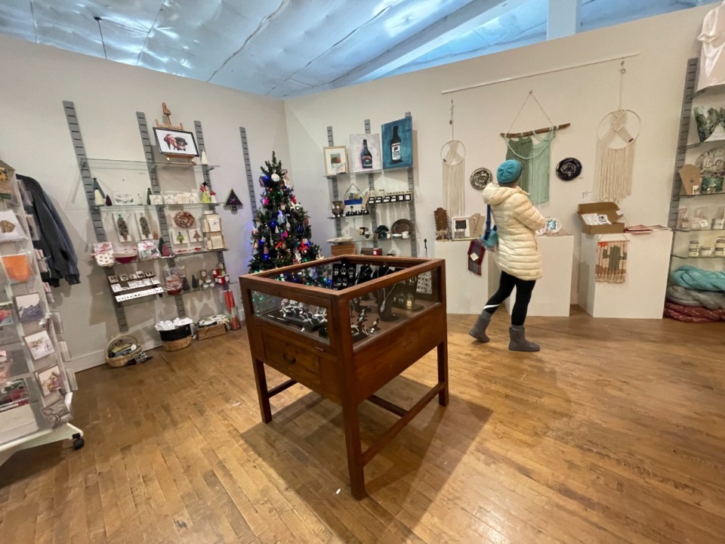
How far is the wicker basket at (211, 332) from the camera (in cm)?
344.3
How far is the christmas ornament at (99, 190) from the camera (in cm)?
280.3
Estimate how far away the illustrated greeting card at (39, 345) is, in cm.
176.0
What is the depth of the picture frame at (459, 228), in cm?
366.6
